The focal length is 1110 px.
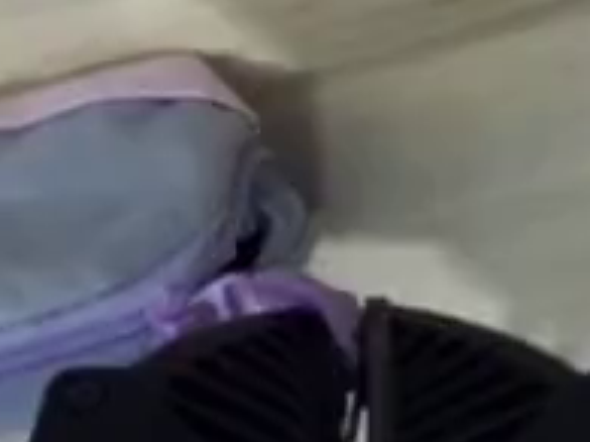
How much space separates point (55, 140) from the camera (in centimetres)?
27.7

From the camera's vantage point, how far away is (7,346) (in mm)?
245

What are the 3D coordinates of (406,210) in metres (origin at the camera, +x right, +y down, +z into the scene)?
(0.031, -0.003, 0.304)

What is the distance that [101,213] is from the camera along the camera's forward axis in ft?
0.85

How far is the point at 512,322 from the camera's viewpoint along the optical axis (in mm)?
315

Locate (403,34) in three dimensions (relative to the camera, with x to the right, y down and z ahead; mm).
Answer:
(28, -48, 284)

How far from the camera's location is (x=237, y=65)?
29.2 cm

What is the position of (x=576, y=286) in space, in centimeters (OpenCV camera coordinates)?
(8.0, 1.8, 30.9)

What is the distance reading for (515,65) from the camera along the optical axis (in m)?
0.28

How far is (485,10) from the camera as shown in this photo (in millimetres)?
279

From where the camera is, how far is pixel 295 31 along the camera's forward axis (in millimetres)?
286

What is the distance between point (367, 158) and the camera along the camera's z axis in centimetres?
29.9
